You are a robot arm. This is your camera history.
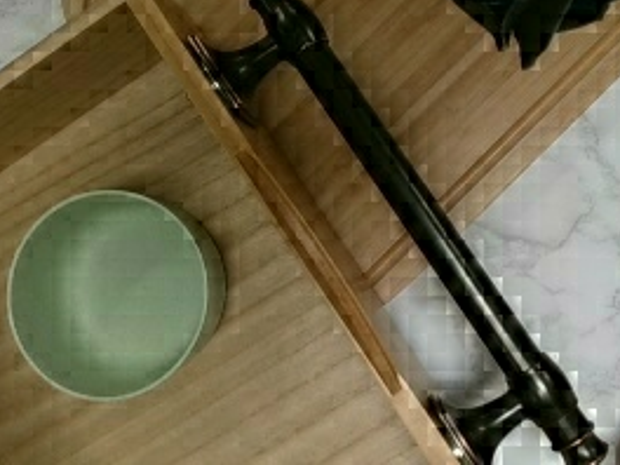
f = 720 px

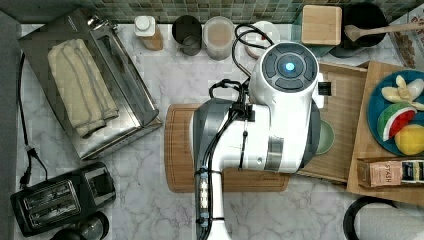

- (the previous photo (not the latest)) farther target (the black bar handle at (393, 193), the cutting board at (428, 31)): the cutting board
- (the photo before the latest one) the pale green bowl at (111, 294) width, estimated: 11.5 cm
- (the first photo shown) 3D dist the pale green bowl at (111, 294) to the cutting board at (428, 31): 25.4 cm
